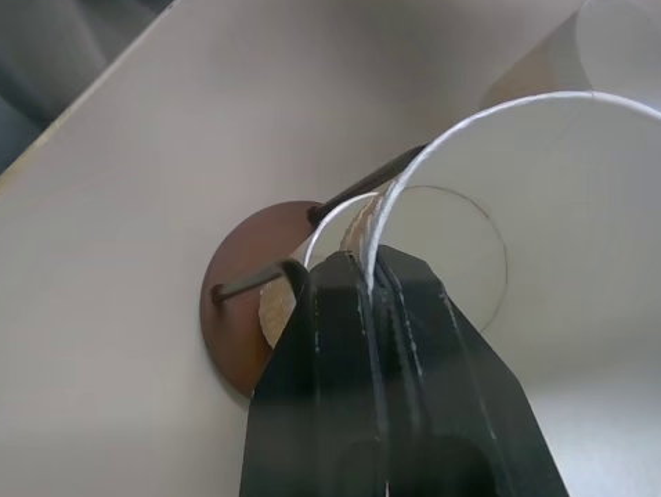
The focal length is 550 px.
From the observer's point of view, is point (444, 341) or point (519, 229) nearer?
point (444, 341)

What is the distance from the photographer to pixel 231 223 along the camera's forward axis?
0.272m

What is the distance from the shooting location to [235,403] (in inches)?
10.23

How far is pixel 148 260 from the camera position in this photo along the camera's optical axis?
253mm

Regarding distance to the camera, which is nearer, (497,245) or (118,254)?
(497,245)

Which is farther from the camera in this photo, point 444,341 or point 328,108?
point 328,108

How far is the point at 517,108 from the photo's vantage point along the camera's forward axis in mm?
89

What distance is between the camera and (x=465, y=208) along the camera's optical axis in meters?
0.145

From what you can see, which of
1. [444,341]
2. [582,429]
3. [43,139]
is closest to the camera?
[444,341]

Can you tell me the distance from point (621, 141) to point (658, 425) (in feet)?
0.172

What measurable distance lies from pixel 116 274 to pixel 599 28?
271 millimetres

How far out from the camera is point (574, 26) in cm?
27.7

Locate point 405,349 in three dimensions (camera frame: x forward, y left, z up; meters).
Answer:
(0.068, -0.009, -0.012)

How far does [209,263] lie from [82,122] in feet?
0.298

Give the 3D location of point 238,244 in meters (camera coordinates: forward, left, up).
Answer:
(0.270, 0.046, 0.002)

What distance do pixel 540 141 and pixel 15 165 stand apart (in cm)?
22.7

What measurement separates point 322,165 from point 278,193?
0.101 ft

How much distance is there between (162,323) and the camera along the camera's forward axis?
252 millimetres

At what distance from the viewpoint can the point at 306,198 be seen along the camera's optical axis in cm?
29.0

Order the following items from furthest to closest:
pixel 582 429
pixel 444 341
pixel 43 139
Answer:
pixel 43 139
pixel 582 429
pixel 444 341

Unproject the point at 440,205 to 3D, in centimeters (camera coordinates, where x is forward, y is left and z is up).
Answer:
(14.3, -2.9, 1.1)

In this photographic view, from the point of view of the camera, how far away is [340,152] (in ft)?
0.994

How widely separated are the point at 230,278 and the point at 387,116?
13.5cm
